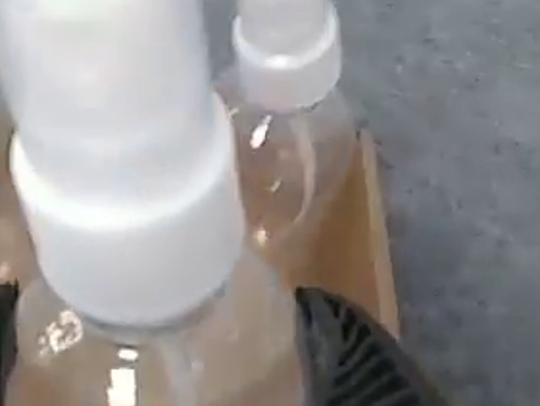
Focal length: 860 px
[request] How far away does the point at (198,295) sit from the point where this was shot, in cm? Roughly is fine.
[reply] Around 10 centimeters.
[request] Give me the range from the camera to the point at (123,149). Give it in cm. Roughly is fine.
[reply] Around 8 centimeters.
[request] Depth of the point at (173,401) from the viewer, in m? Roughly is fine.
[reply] Around 0.11 meters.
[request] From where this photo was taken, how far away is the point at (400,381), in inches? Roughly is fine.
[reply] Around 4 inches.
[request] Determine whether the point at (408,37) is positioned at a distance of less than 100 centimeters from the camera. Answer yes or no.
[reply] Yes.
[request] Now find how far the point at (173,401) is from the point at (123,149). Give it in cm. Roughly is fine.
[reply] Around 4 centimeters.
